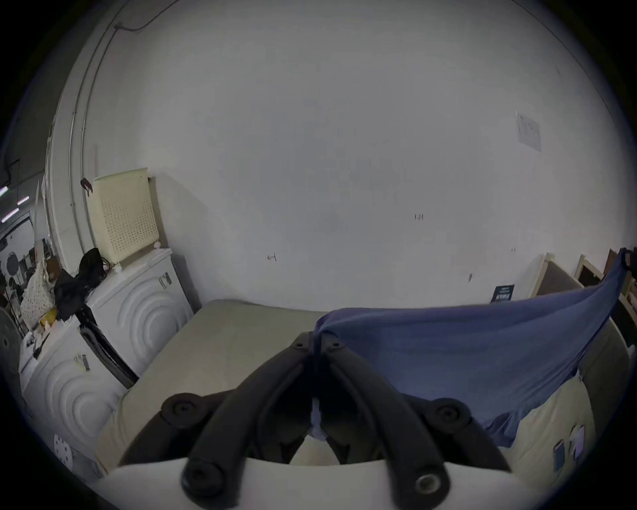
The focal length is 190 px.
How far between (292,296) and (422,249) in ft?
2.110

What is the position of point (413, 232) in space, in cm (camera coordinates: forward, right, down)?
(70.0, 38.3, -9.5)

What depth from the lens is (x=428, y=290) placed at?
78.8cm

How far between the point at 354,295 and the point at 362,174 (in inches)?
20.94

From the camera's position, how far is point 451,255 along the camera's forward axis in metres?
0.705

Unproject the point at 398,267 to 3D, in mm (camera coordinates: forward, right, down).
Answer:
(770, 345, 51)

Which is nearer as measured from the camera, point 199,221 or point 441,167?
point 441,167

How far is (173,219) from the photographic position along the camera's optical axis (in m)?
0.878

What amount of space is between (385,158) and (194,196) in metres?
0.902

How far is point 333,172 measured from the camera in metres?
0.661

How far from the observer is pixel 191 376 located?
504 millimetres

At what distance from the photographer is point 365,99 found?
0.522 m

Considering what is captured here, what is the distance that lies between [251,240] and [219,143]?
0.480 metres

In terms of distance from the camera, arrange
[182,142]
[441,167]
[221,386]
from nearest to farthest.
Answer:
[221,386], [441,167], [182,142]

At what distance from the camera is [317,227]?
0.761m

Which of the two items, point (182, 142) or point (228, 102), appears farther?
point (182, 142)

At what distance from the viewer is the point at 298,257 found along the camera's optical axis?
2.725 ft

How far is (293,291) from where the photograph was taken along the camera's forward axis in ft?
2.985

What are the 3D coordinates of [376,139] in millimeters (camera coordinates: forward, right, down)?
(583, 210, -422)

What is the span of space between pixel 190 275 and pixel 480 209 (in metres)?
1.609

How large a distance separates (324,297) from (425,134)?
836 mm

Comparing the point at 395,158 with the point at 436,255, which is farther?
the point at 436,255

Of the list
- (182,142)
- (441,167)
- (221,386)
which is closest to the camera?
(221,386)
